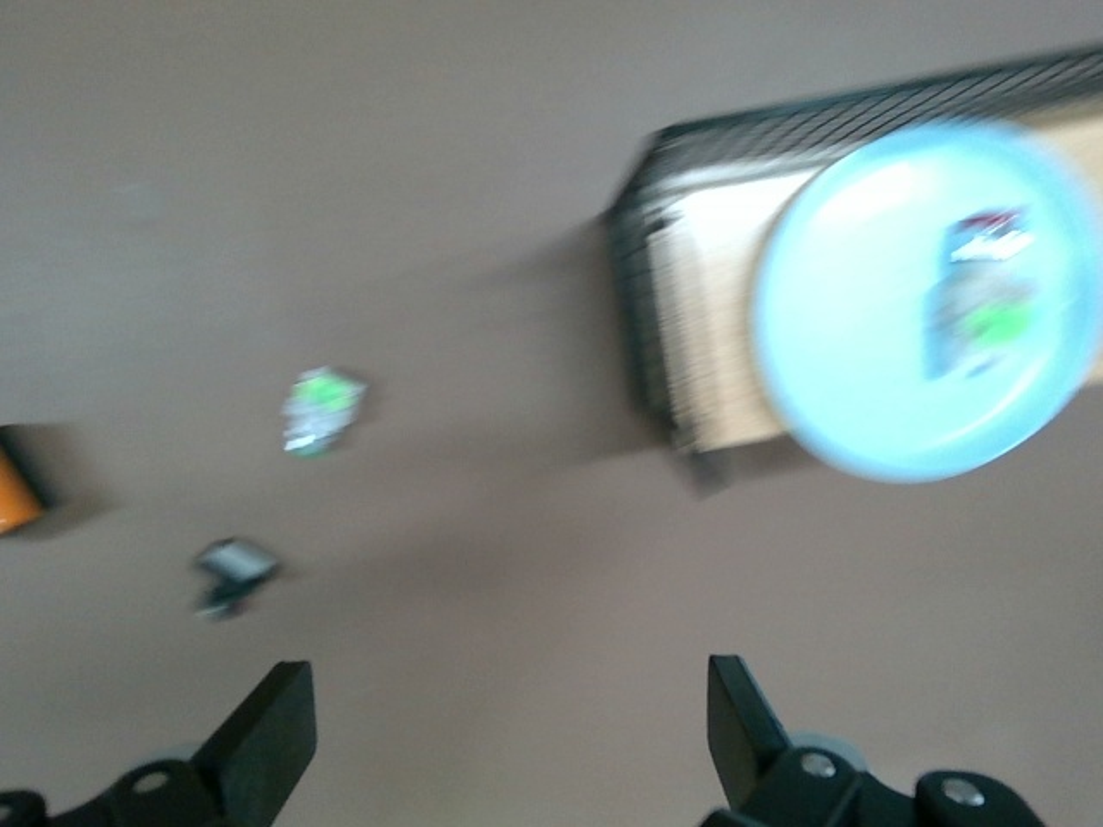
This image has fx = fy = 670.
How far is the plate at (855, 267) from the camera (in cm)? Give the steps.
Physical size ≈ 19.2 cm
Edge pixels: (926, 124), (926, 479)
Size in pixels = 479 - 124 = 355 px
Distance from the camera = focal length × physical size / size in pixels = 670 × 19.2 / 355 = 36.2 cm
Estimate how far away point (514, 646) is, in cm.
57.9
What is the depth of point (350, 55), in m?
0.49
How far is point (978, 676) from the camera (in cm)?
58.9
